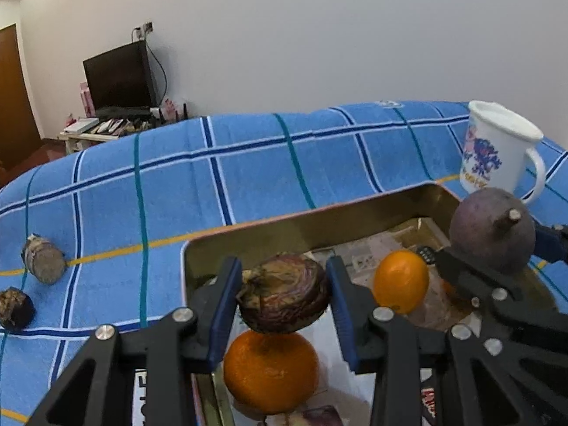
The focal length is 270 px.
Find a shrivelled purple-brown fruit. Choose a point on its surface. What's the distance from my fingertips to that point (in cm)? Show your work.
Where the fingertips would meet: pixel (282, 266), depth ≈ 13.1 cm
Shrivelled purple-brown fruit: pixel (284, 300), depth ≈ 9.5 cm
Ahead = object depth − fingertip depth = 9.5 − 13.1 = -3.6 cm
Right of the fingertips ≈ 0.1 cm
Down from the fingertips ≈ 0.4 cm
Total distance = √(ahead² + right² + down²) = √((-3.6)² + 0.1² + 0.4²) = 3.6 cm
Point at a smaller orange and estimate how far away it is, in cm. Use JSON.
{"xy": [401, 282], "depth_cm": 14.3}
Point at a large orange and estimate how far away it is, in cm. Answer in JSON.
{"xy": [271, 372], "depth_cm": 9.5}
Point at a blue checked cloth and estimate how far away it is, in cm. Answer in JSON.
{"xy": [116, 195], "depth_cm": 22.6}
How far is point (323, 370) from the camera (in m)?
0.128
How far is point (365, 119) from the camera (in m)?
0.290
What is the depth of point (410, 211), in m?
0.211
